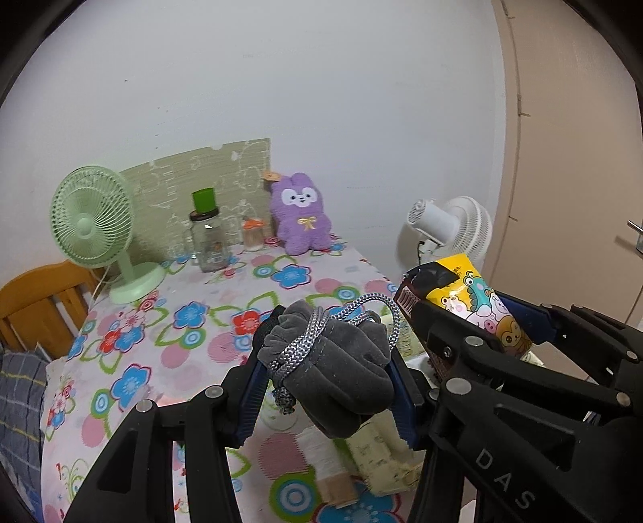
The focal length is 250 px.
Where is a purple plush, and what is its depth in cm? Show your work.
Pixel: (295, 200)
Edges: (276, 220), (323, 207)
Apparent size = √((323 − 276)² + (220 − 207)²) = 49 px
True size ≈ 12.1 cm
Depth = focal length × true size ÷ apparent size = 250 × 12.1 ÷ 49 = 61.7 cm
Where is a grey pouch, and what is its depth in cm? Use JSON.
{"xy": [342, 384], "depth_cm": 8.5}
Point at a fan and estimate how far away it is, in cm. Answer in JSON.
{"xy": [456, 227], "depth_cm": 70.0}
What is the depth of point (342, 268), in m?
0.54
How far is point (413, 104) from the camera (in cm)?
63.8
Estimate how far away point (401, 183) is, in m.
0.78
